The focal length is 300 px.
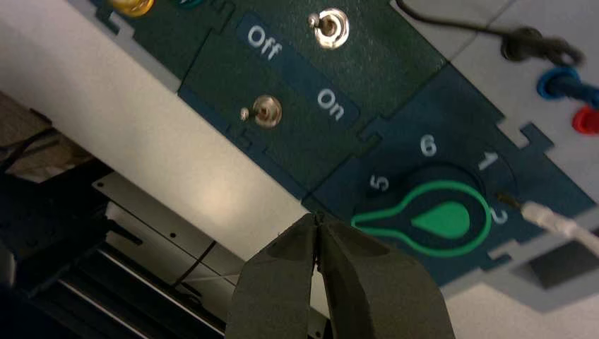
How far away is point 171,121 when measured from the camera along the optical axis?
0.959ft

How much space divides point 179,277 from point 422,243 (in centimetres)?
37.7

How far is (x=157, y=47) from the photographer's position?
171 millimetres

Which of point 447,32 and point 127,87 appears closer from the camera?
point 447,32

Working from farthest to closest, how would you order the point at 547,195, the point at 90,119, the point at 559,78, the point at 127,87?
the point at 90,119 > the point at 127,87 > the point at 547,195 > the point at 559,78

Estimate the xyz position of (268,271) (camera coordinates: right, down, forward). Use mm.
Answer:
(-8, 27, 79)

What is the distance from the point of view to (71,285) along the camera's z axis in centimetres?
34.4

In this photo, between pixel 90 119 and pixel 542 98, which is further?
pixel 90 119

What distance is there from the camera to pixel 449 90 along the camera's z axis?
139mm

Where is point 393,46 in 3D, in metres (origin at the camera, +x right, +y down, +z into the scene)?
(0.044, -0.056, 0.138)

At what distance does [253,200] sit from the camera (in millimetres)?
306

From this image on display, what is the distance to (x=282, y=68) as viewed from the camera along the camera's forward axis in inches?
6.16

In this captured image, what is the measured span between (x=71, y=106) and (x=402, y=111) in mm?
348

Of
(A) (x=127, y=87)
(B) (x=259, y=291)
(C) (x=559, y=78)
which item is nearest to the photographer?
(B) (x=259, y=291)

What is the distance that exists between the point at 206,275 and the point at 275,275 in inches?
18.23

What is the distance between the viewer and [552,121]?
0.436 feet

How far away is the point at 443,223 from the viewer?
0.14m

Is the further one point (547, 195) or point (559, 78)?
point (547, 195)

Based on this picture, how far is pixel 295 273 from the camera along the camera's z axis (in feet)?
0.26

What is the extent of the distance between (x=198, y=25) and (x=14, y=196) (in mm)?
360

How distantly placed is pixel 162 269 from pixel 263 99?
390 millimetres

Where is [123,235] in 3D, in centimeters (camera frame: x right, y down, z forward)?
(-24.4, 9.5, 41.9)

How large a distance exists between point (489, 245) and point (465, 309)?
0.14 metres
